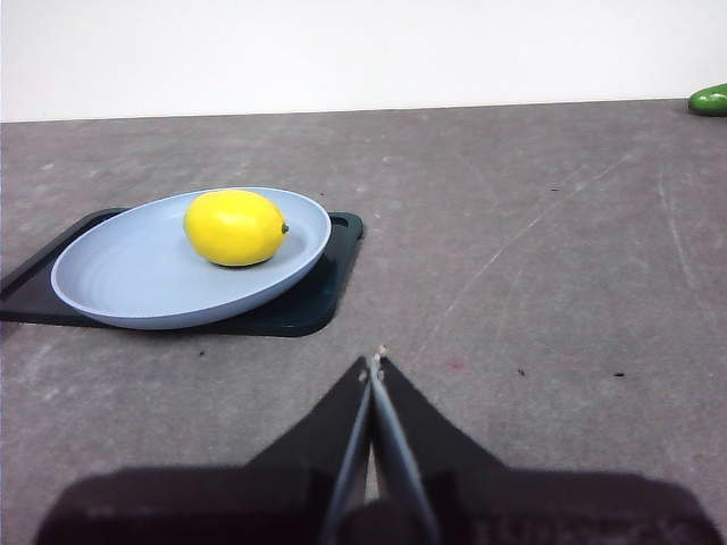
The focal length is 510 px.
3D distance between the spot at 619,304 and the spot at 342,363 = 7 inches
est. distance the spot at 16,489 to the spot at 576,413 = 11 inches
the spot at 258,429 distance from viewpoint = 11 inches
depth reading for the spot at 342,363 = 12 inches
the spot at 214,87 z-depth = 30 inches
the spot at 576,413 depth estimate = 11 inches
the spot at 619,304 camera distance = 13 inches
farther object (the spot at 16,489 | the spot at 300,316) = The spot at 300,316
